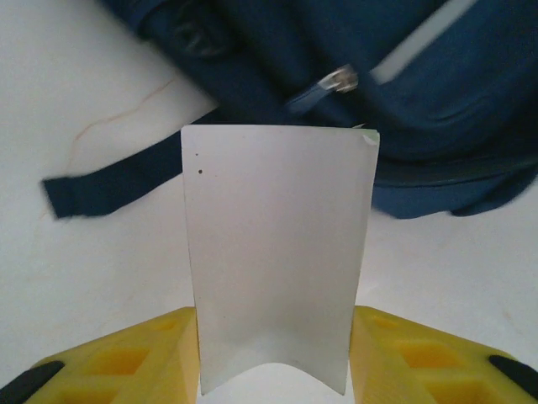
> What's the grasp width for the white card? Roughly is fine.
Probably around 44 millimetres.
> Estimate the distance from the camera to the white card. Roughly is fine.
84 millimetres from the camera.
